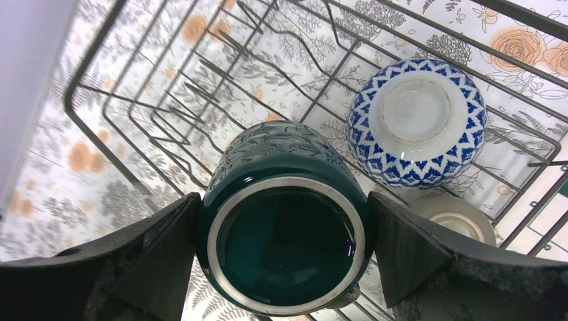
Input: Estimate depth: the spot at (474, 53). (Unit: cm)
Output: 27.0 cm
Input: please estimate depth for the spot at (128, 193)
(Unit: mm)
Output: 401 mm
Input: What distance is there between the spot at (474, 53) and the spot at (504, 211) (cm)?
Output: 14.8 cm
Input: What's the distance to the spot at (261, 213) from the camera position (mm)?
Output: 120 mm
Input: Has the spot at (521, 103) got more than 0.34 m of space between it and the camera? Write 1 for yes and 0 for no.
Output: 0
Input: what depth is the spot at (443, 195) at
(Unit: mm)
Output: 221 mm
